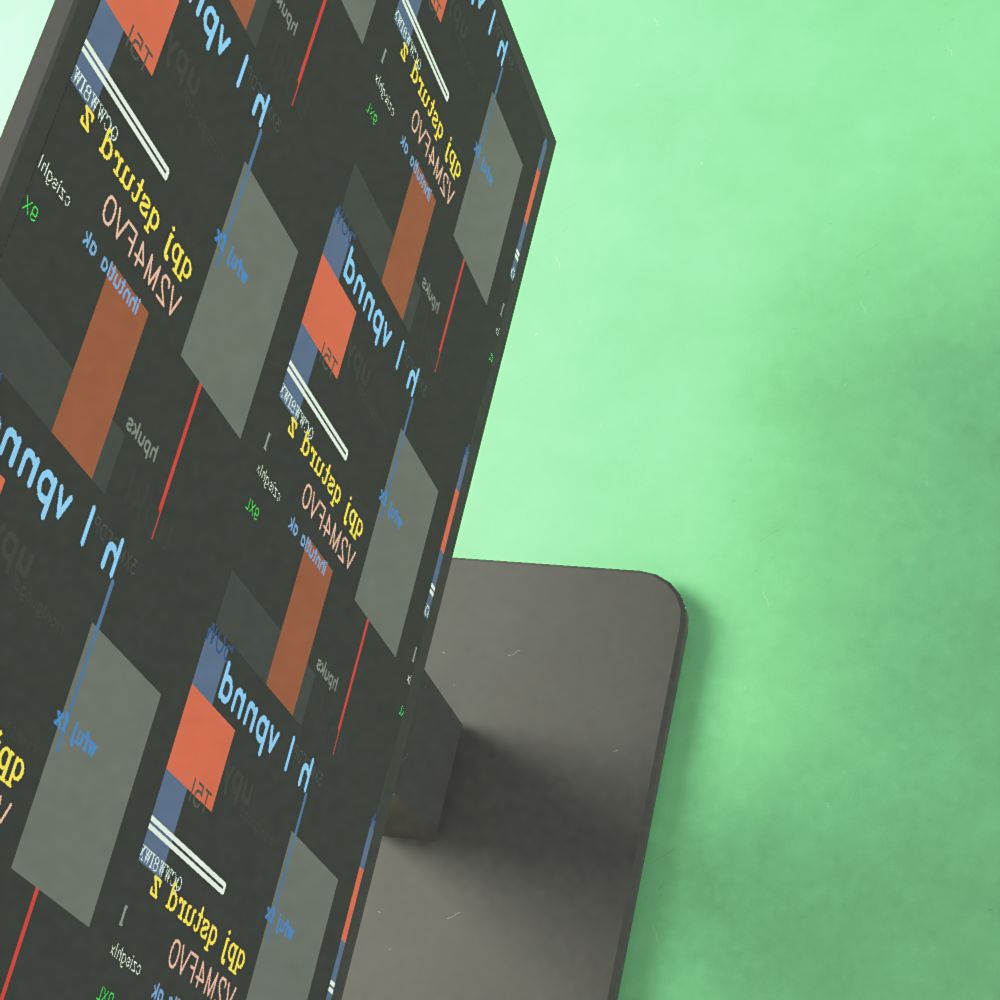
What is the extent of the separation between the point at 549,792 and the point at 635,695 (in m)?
0.056

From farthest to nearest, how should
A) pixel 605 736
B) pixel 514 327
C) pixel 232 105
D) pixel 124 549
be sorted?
pixel 514 327
pixel 605 736
pixel 232 105
pixel 124 549

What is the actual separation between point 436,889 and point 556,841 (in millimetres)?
55

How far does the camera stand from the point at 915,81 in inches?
41.76

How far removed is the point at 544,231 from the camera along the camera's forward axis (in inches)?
42.38

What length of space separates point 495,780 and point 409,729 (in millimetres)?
61

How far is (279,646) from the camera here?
733mm

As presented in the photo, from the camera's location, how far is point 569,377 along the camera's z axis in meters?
1.028

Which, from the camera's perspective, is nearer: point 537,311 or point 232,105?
point 232,105

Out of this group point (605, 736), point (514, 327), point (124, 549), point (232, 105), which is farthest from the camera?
point (514, 327)

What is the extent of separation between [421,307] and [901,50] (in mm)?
363

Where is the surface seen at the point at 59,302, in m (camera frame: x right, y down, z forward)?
(-0.121, -0.054, 0.587)

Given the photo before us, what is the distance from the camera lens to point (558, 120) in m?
1.111

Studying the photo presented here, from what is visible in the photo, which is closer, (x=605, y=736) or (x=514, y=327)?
(x=605, y=736)

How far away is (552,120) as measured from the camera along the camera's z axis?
3.647 feet

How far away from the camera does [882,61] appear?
3.519ft

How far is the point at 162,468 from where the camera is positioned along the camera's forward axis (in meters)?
0.648

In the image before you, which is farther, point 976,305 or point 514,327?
point 514,327

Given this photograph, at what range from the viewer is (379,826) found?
0.830 m

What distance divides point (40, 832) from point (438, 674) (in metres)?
0.375

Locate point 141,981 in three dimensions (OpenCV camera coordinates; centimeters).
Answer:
(-11.0, 14.7, 65.4)

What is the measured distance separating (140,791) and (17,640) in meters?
0.088

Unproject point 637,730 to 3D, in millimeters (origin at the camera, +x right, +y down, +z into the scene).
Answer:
(59, 99, 915)
